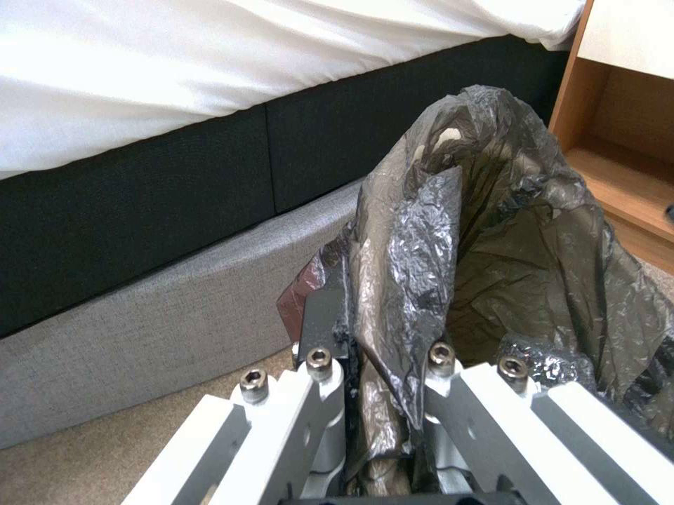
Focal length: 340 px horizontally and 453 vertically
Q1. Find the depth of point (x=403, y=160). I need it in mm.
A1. ~147 mm

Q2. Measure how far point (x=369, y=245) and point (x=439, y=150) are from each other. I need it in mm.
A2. ~50 mm

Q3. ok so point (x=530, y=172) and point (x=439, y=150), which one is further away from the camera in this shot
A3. point (x=530, y=172)

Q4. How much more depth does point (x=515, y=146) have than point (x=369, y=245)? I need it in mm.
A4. ~39 mm

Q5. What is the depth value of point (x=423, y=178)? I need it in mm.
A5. ~144 mm

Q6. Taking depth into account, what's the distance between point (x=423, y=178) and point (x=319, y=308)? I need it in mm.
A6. ~61 mm

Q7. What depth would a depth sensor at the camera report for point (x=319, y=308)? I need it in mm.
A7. ~123 mm

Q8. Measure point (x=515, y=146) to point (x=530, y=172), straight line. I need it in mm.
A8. ~15 mm

